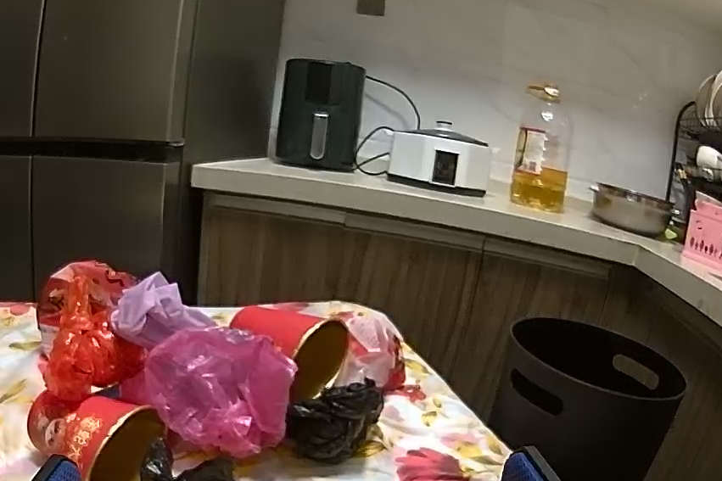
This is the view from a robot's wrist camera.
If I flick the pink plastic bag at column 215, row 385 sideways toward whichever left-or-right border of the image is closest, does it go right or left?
left
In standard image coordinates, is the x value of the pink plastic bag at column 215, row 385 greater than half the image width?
no
